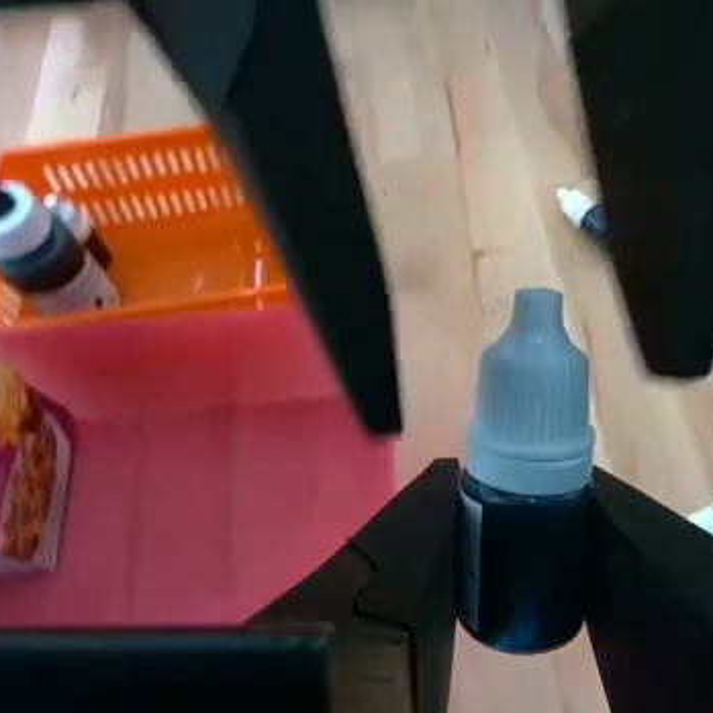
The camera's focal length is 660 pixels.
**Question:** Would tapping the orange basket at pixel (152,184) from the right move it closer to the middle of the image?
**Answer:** no

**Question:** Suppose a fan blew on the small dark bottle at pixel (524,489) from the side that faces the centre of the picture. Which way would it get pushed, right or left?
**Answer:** right

